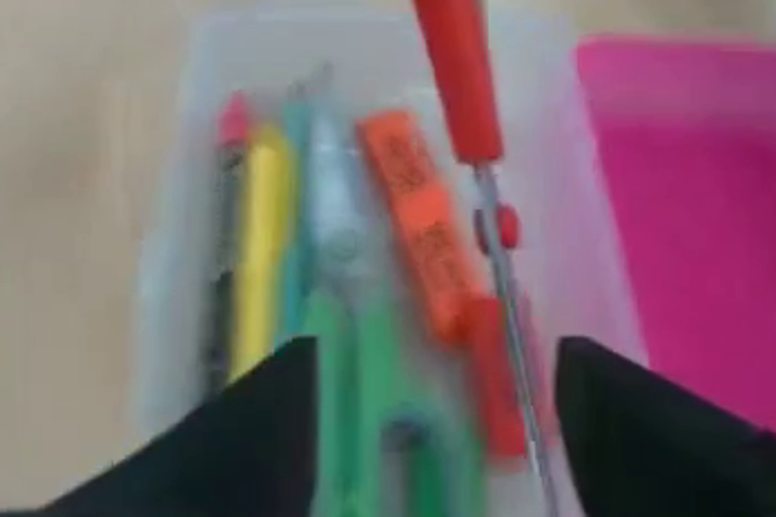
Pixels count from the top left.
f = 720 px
Query: How wide is the orange eraser near (435,246) where the fingers would close on it, in centimeters? Answer in JSON.
Result: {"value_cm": 2.1}
Query: Would you say the orange eraser near (435,246) or the green-handled scissors near (386,415) is farther from the camera? Answer in JSON.
Result: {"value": "orange eraser"}
